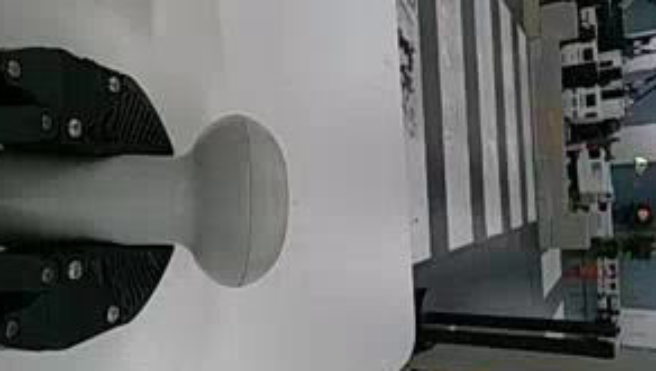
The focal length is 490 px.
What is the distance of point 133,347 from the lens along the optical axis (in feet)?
0.787

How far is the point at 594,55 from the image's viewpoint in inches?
318.58

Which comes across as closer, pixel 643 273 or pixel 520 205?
pixel 520 205

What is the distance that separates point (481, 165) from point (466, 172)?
1.457 ft

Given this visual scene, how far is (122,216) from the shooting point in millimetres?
190

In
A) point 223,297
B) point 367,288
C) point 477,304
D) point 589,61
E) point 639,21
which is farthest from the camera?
point 639,21

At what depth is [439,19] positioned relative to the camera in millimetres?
3079

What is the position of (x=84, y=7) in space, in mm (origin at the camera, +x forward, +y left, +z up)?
(230, 115, 84)

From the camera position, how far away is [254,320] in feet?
1.044

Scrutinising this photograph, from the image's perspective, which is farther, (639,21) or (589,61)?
(639,21)

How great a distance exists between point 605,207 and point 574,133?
82.19 inches

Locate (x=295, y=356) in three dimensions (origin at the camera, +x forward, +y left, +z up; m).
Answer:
(0.352, 0.024, -0.124)

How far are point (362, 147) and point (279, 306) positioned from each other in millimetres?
182

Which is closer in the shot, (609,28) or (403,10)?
(403,10)

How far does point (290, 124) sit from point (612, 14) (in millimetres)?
9904

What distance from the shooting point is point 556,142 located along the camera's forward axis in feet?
22.578

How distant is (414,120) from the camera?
2.639 m

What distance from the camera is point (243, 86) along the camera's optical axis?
1.059 feet

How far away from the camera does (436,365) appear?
2292mm

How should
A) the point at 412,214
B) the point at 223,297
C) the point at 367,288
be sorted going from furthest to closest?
the point at 412,214, the point at 367,288, the point at 223,297

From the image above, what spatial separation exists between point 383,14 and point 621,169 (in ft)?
46.806

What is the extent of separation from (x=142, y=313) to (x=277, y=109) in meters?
0.170

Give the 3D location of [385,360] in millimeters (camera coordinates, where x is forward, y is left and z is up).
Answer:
(475, -56, -172)
